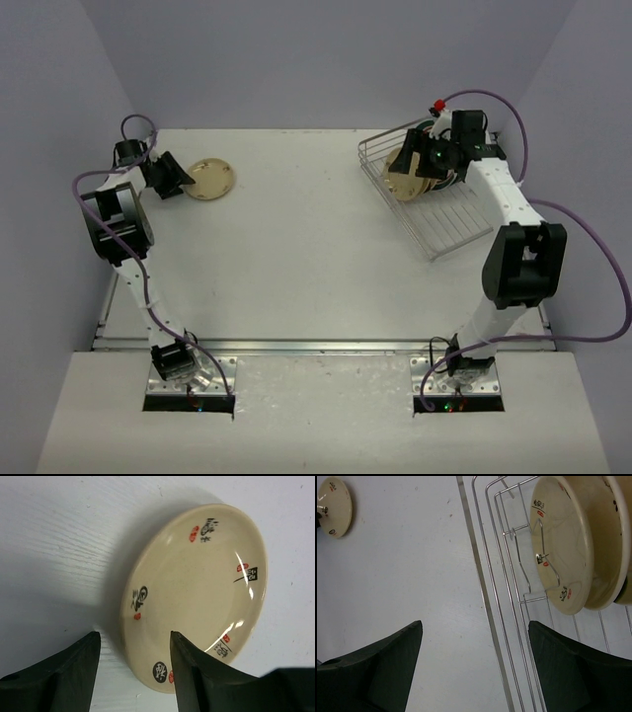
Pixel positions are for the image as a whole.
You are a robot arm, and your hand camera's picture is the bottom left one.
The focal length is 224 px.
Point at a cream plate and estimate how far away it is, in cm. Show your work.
Position in the image: (198, 585)
Endpoints: (144, 684), (241, 511)
Size in pixels = sqrt((241 - 144)^2 + (684 - 511)^2) = 198 px
Physical size ≈ 14.1 cm
Distance from the camera = focal length * physical size / size in pixels = 224 * 14.1 / 198 = 16.0 cm
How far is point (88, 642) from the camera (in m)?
0.121
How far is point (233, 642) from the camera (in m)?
0.218
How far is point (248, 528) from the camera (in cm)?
16.9
